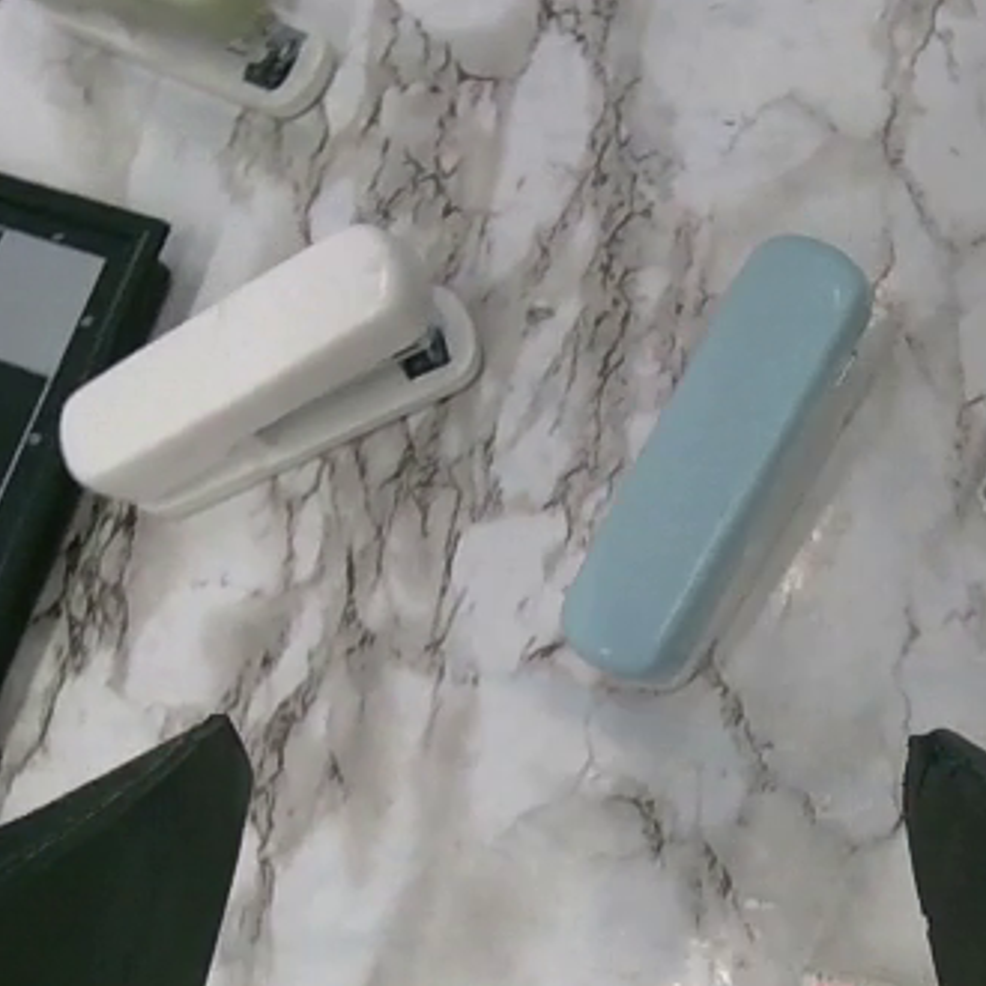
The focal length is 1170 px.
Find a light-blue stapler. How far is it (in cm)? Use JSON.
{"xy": [754, 413], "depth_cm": 25.1}
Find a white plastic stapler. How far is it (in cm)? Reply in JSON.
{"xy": [336, 345], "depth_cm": 27.3}
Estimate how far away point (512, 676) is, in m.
0.299
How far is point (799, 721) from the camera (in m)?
0.282
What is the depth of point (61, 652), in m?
0.327
